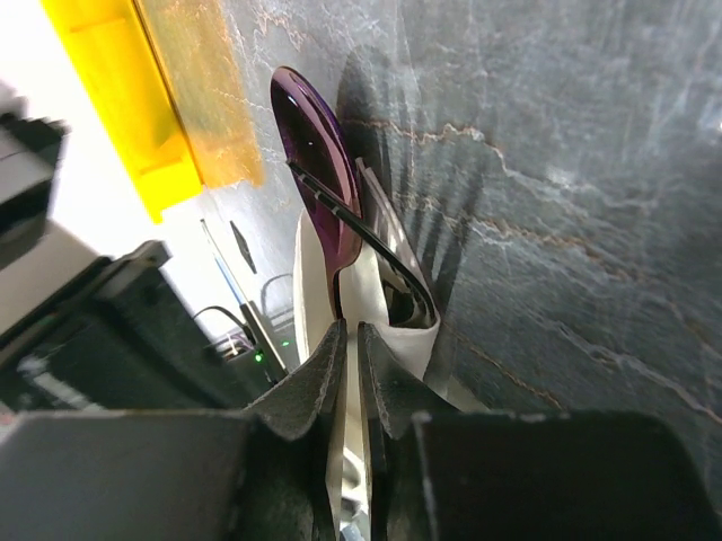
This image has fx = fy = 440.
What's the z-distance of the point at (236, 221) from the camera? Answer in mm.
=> Approx. 354 millimeters
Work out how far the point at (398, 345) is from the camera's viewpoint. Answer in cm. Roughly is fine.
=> Approx. 12 centimeters
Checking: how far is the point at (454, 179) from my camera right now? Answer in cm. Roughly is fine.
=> Approx. 8 centimeters
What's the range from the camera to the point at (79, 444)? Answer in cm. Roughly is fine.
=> Approx. 3 centimeters
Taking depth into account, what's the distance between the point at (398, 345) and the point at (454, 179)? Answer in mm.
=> Approx. 52 millimeters
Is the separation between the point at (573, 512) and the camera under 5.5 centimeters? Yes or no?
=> Yes
